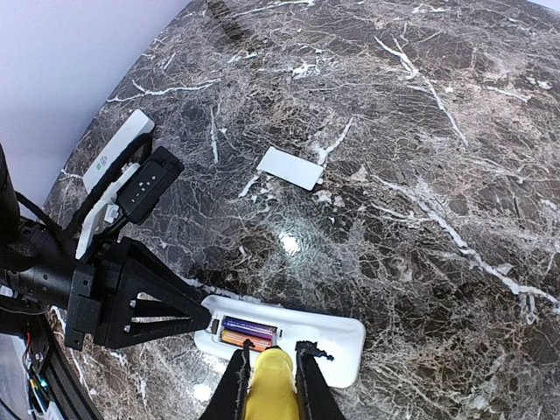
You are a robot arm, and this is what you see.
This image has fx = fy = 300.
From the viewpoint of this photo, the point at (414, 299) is 18.8 cm away.
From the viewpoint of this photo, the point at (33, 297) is 16.0 cm away.
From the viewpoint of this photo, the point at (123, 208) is 18.0 cm away.
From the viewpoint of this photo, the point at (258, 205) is 26.7 cm away.
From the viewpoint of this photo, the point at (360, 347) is 17.6 cm away.
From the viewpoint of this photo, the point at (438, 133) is 22.3 cm away.
